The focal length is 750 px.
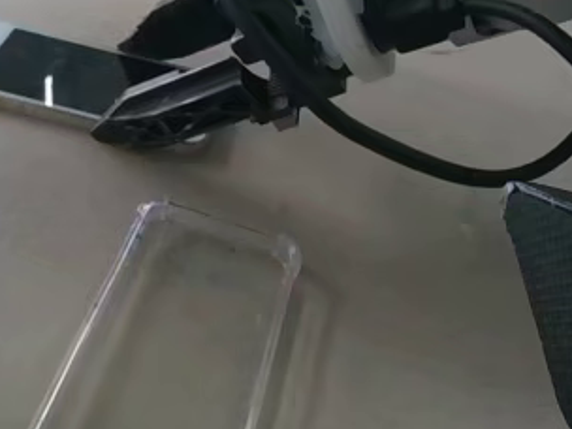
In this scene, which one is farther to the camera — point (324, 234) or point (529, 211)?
point (324, 234)

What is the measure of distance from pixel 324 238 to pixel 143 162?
0.074 metres

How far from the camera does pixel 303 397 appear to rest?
0.222 m

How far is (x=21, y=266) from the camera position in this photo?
229 mm

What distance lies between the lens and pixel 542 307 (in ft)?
0.321

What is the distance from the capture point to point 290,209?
28.1 centimetres

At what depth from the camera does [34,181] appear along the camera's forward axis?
10.19 inches

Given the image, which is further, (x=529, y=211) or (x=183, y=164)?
(x=183, y=164)

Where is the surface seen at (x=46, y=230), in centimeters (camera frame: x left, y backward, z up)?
(8.0, -24.3, -0.6)

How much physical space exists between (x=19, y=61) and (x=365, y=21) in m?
0.147

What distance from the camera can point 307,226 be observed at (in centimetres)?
27.5

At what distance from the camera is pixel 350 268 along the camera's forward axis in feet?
0.867

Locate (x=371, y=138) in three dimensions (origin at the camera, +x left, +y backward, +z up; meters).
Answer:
(-0.027, -0.248, 0.025)

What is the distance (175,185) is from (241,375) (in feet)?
0.276

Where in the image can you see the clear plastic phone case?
(158, 392)

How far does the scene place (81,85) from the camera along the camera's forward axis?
0.985ft
